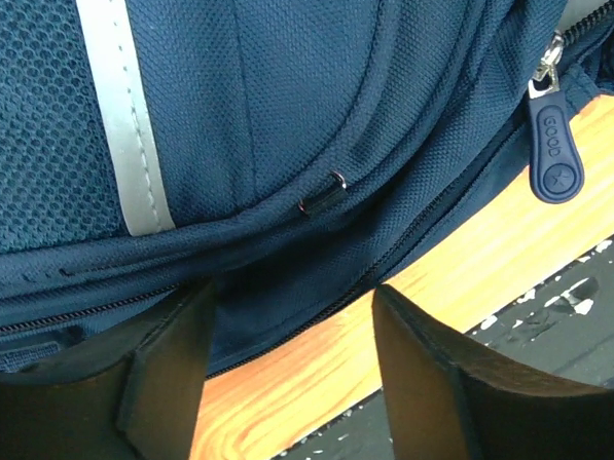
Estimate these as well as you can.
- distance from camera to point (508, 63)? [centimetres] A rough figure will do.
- 11 centimetres.
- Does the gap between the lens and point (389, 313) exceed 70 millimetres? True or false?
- True.
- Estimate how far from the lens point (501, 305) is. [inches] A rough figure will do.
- 8 inches.
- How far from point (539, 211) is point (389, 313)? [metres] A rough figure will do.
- 0.11 metres.
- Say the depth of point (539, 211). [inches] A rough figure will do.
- 7 inches.
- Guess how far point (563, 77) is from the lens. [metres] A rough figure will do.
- 0.12 metres.
